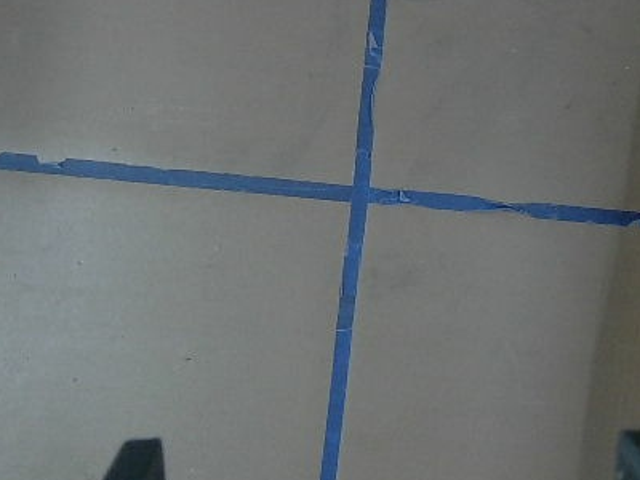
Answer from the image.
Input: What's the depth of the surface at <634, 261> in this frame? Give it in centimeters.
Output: ~46.6 cm.
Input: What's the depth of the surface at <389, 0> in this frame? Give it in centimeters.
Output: ~42.7 cm.
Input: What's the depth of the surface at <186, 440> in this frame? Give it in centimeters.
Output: ~46.4 cm.
